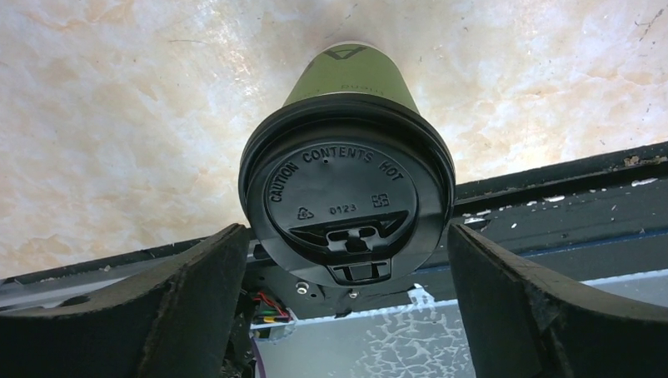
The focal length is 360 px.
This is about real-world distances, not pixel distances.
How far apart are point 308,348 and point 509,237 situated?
287mm

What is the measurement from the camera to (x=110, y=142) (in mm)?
279

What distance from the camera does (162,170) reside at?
29.4 centimetres

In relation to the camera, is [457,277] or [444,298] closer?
[457,277]

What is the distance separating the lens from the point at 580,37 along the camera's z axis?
206 millimetres

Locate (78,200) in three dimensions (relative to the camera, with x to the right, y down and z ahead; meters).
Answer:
(-0.225, 0.010, 0.322)

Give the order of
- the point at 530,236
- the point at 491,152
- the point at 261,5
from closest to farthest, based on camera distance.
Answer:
1. the point at 261,5
2. the point at 491,152
3. the point at 530,236

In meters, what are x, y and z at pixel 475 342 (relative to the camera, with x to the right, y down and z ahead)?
(0.046, 0.050, 0.116)

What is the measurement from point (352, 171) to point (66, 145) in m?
0.266

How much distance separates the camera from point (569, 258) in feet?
1.053

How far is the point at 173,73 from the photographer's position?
0.239 metres

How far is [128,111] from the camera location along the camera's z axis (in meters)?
0.260

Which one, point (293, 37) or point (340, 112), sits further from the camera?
point (293, 37)

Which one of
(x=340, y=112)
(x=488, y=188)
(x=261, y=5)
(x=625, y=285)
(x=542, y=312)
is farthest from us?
(x=625, y=285)

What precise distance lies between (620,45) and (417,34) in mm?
123

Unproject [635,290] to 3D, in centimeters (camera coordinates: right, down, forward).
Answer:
(30.0, 10.1, 34.4)

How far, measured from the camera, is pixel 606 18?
19.9 centimetres

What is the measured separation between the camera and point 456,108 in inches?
9.51

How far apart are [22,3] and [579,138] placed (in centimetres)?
36.9

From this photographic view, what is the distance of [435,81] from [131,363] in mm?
218

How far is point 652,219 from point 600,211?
46 mm

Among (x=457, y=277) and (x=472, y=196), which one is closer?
(x=457, y=277)

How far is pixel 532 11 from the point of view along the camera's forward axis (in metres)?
0.199
